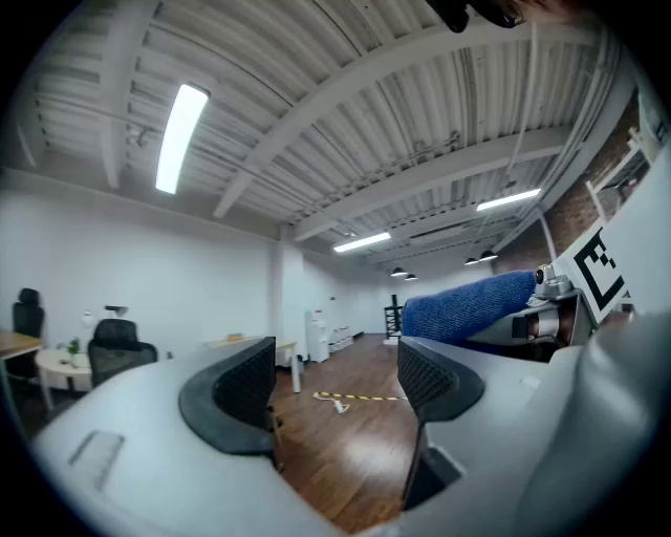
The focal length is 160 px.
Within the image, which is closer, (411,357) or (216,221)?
(411,357)

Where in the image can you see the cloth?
(466, 307)

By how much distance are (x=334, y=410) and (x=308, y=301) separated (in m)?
2.19

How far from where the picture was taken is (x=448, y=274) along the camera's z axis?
4.27 metres

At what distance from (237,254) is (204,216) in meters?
0.77

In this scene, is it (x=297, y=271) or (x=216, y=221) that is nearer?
(x=216, y=221)

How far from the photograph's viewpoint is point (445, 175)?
1684mm

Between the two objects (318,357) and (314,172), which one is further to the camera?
(318,357)

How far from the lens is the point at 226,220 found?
214.9 cm

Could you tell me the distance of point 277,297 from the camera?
273.0 centimetres

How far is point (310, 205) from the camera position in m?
2.44

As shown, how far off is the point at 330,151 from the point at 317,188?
65.6cm

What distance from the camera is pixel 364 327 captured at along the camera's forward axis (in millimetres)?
4754

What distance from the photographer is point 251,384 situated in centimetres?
5.5

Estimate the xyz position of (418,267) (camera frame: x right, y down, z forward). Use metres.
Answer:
(2.580, 0.137, 4.723)

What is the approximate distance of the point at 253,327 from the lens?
2317 millimetres

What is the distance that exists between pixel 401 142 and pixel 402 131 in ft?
0.49

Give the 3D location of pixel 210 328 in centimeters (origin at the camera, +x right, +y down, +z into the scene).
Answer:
(-179.3, 91.7, 177.7)
